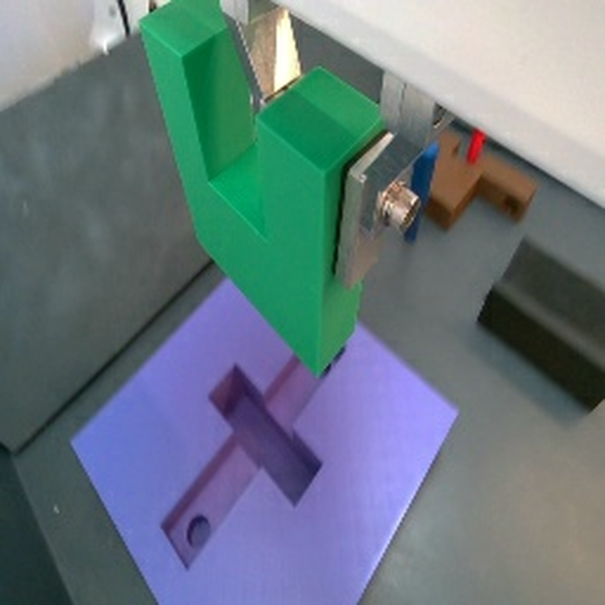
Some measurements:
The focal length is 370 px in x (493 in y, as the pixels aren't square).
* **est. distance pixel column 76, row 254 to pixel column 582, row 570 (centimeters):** 51
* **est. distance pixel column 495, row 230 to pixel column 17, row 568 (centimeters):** 55
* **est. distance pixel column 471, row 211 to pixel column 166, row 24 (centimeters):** 44
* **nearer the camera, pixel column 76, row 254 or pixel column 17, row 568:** pixel column 17, row 568
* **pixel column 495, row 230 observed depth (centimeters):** 47
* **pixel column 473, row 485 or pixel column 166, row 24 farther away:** pixel column 473, row 485
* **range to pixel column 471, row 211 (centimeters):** 48
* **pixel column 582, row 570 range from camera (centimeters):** 29
